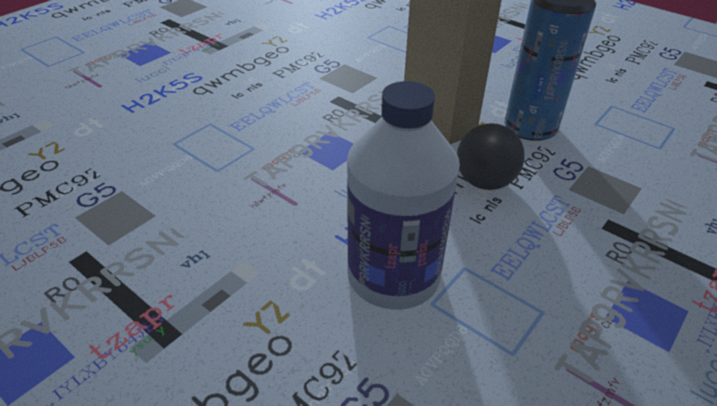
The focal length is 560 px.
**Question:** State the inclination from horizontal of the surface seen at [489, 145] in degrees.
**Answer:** 35

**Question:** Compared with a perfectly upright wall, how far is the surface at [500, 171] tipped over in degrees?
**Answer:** 12

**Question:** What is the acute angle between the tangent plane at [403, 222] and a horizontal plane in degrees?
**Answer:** 90

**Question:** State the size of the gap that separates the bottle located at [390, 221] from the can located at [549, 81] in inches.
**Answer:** 7.0

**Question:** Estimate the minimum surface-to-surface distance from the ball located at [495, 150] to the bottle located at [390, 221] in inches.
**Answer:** 2.8

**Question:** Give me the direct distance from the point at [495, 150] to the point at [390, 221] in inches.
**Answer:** 6.1

